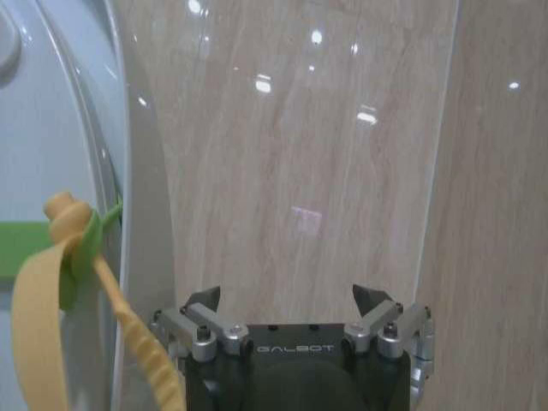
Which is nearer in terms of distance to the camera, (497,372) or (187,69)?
(497,372)

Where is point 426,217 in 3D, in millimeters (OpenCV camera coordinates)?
(261, 9, 483)

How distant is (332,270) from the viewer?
0.484 m

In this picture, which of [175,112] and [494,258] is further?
[175,112]

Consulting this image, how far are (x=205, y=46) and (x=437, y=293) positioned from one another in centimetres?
54.2

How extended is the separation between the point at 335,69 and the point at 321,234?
0.774ft

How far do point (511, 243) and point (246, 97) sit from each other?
0.446m

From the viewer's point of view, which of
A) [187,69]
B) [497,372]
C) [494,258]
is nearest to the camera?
[497,372]

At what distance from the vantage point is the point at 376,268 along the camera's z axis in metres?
0.479

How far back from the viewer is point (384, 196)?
19.38 inches

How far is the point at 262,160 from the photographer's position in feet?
1.692

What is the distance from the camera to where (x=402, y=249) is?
48.0cm

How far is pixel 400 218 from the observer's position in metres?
0.486

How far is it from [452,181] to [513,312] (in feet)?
0.717

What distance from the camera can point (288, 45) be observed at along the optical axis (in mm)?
537

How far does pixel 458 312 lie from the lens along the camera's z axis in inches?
15.35

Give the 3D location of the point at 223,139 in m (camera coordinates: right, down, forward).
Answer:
(-0.101, -0.100, 0.525)
